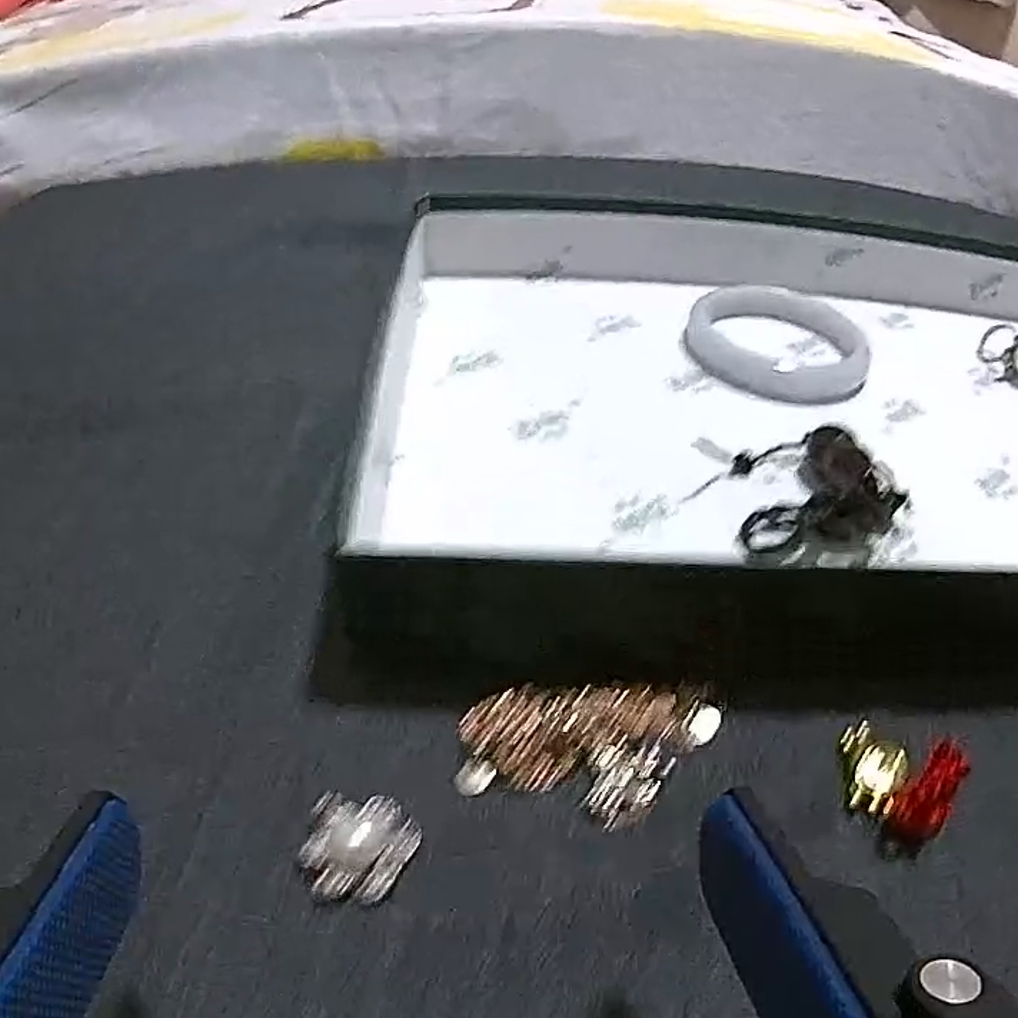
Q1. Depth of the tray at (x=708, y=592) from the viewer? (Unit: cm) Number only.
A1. 17.1

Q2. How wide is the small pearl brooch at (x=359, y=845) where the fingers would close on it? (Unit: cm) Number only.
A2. 2.0

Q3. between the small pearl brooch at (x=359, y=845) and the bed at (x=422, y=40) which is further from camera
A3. bed

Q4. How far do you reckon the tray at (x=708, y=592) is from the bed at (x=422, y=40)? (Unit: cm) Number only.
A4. 51.2

